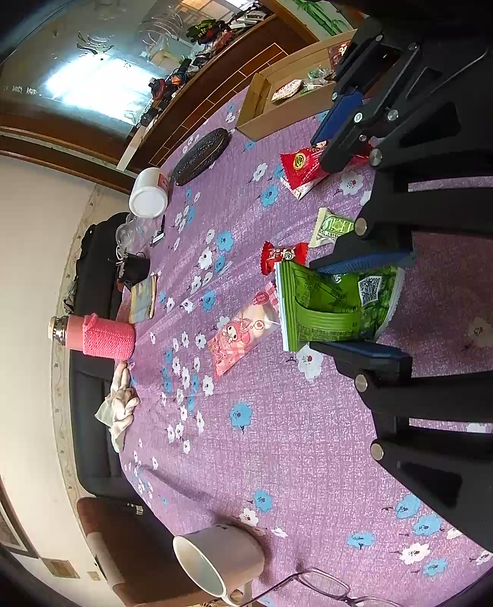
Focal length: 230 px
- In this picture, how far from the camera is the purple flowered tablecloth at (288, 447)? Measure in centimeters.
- approx. 15.8 centimeters
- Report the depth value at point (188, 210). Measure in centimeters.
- approx. 36.9 centimeters
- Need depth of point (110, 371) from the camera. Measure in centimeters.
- approx. 108.2 centimeters
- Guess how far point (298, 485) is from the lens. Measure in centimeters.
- approx. 14.0 centimeters
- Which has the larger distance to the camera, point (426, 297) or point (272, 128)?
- point (272, 128)
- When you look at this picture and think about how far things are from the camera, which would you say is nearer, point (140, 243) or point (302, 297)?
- point (302, 297)
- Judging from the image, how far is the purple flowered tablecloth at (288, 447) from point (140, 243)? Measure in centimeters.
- approx. 47.8 centimeters
